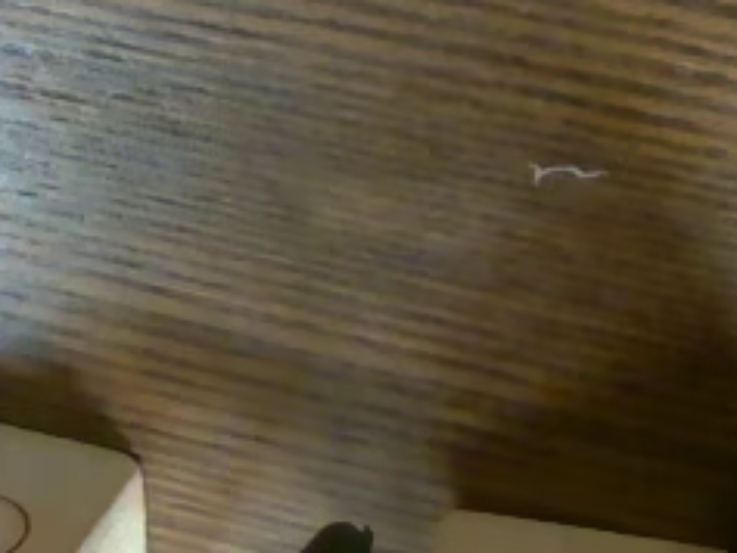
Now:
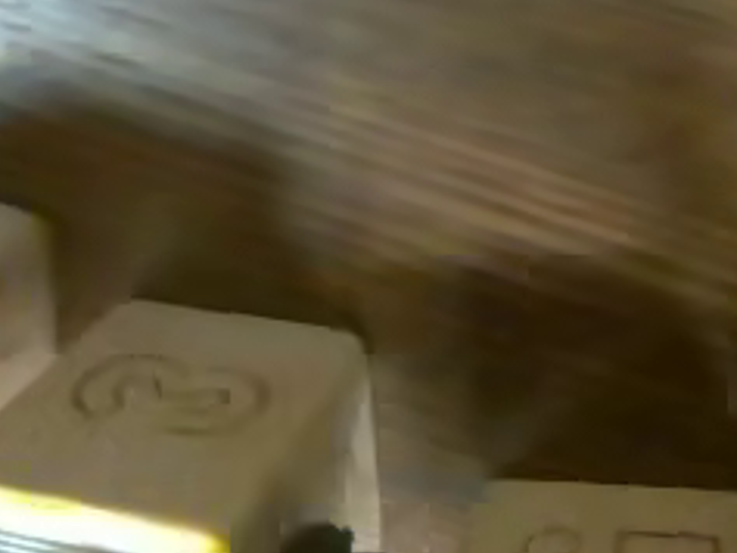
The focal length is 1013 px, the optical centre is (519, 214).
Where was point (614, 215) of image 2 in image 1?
[266, 292]
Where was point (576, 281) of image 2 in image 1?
[246, 357]
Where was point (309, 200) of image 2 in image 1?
out of view
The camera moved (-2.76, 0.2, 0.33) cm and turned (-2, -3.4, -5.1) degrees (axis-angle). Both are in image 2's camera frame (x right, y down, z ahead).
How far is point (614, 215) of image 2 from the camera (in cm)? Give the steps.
Same point in image 1: (266, 292)
Lens distortion: small
With the camera's turn undone = (266, 292) rotated by (2, 3.4, 5.1) degrees = (325, 236)
Parallax in x = 325 - 614 = -289 px
Pixels from centre = 325 - 519 = -194 px
Depth = (focal length * move right - pixels from centre * move ahead) / parallax = (1013 * (-2.76) - (-194) * 0.33) / (-289) = (-2795.88 - (-64.02)) / (-289) = -2731.86 / (-289) = 9.5 cm
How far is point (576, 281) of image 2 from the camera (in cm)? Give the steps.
Same point in image 1: (246, 357)
Lens distortion: small
With the camera's turn undone = (246, 357) rotated by (2, 3.4, 5.1) degrees = (301, 298)
Parallax in x = 301 - 576 = -275 px
Pixels from centre = 301 - 519 = -218 px
Depth = (focal length * move right - pixels from centre * move ahead) / parallax = (1013 * (-2.76) - (-218) * 0.33) / (-275) = (-2795.88 - (-71.94)) / (-275) = -2723.94 / (-275) = 9.9 cm
